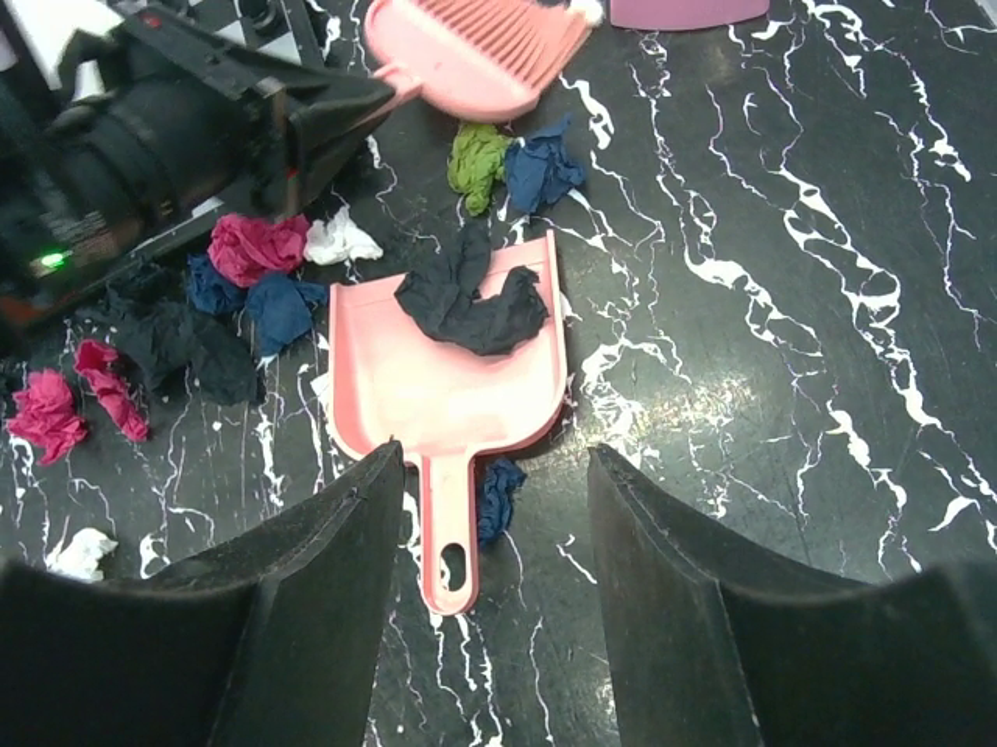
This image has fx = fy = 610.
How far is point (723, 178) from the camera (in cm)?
34.3
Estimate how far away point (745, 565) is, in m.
0.077
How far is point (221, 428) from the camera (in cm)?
39.8
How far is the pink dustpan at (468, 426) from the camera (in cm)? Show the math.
Actual size: about 12.4 cm
Edges: (335, 439), (556, 418)
Size in the image = sqrt((556 - 335)^2 + (439 - 418)^2) = 222 px
Distance = focal length * actual size / size in the image = 610 * 12.4 / 222 = 34.1 cm
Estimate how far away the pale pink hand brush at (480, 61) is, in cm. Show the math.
Actual size: about 11.8 cm
Edges: (380, 61), (567, 61)
Size in the image = 567 - 380 = 187 px
Distance = focal length * actual size / size in the image = 610 * 11.8 / 187 = 38.5 cm
